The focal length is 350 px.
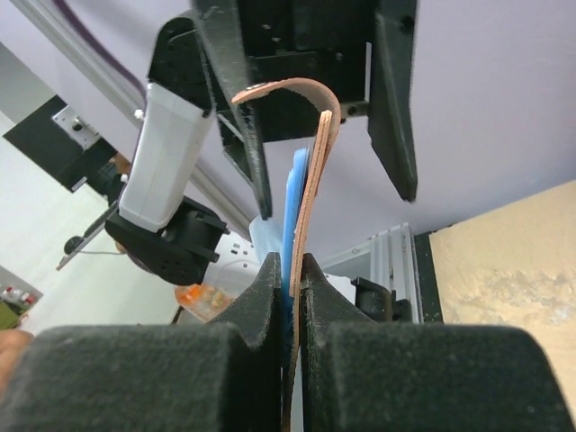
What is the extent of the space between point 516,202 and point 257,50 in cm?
59.7

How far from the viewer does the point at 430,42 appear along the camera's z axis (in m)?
0.52

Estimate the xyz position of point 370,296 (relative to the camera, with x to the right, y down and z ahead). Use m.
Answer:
(0.105, 0.104, 0.484)

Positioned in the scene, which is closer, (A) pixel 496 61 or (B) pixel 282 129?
(B) pixel 282 129

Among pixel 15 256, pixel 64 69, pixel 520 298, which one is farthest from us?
pixel 15 256

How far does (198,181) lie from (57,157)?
1.939 feet

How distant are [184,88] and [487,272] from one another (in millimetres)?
518

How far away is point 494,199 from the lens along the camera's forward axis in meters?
0.66

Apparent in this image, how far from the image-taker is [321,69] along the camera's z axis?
19.9cm

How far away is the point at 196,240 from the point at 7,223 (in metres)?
2.50

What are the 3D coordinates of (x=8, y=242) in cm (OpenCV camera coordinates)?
(-181.4, 13.8, 221.6)

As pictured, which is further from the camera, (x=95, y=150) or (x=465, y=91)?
(x=95, y=150)

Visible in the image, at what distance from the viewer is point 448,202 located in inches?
27.04

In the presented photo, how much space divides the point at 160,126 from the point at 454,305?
0.49 m

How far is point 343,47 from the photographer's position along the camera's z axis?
193 millimetres

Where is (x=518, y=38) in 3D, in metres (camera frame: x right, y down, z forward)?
(0.316, -0.256, 0.490)

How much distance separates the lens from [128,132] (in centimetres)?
91.6

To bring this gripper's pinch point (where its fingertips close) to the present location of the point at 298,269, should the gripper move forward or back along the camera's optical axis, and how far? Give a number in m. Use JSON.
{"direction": "back", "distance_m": 0.040}

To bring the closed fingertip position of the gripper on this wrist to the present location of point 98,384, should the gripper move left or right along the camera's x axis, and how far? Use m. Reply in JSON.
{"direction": "left", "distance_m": 0.016}

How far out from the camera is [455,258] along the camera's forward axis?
61.7 centimetres

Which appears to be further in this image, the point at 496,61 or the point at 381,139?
the point at 496,61

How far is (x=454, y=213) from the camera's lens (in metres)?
0.70

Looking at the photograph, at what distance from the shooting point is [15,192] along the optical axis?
91.85 inches

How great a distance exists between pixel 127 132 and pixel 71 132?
0.836ft

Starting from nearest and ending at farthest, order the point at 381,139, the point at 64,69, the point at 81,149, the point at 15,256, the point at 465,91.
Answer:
the point at 381,139
the point at 465,91
the point at 64,69
the point at 81,149
the point at 15,256

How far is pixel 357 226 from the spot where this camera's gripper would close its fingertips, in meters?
0.64

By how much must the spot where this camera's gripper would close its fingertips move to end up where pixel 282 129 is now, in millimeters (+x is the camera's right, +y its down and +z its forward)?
(-6, -72, 66)
